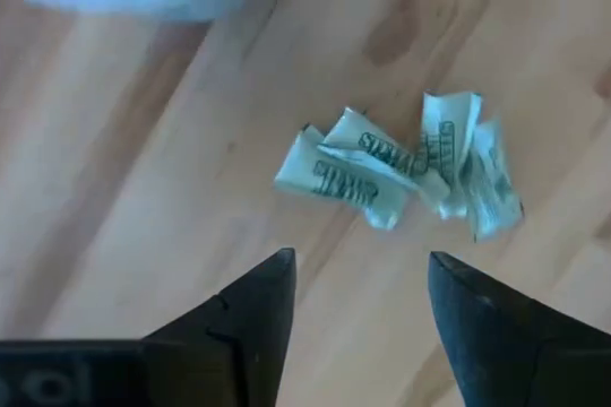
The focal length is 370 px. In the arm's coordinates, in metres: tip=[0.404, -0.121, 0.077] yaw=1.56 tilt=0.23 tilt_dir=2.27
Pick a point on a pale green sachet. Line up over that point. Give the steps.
Pale green sachet: at (315, 174)
Where the gripper would land: (329, 217)
Error right in the image ≈ -0.007 m
Error up in the image ≈ 0.022 m
Image right, in the arm's axes = (cos(yaw), sin(yaw)) = (cos(1.56), sin(1.56)) = (0.011, 1.000)
Image up, in the arm's axes = (-sin(yaw), cos(yaw)) = (-1.000, 0.011)
Move = error right * image right + error up * image up = -0.007 * (0.011, 1.000) + 0.022 * (-1.000, 0.011) = (-0.022, -0.007) m
Target = tip + move = (0.404, -0.121) + (-0.022, -0.007) = (0.382, -0.128) m
Length of the move = sqrt((-0.022)^2 + (-0.007)^2) = 0.023 m
Lined up before the move (within 0.02 m)? 0.023 >= 0.02, so no
